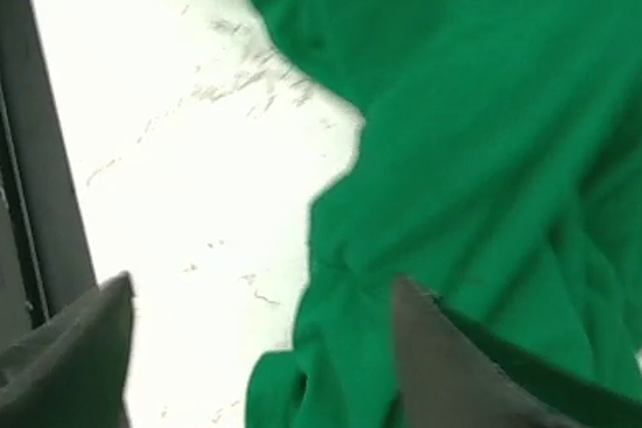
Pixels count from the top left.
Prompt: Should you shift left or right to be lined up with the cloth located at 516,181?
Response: right

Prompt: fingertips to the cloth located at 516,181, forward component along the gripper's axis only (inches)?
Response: 2.8

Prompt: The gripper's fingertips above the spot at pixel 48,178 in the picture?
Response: no

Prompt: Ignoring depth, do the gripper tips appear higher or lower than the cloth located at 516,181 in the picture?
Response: lower

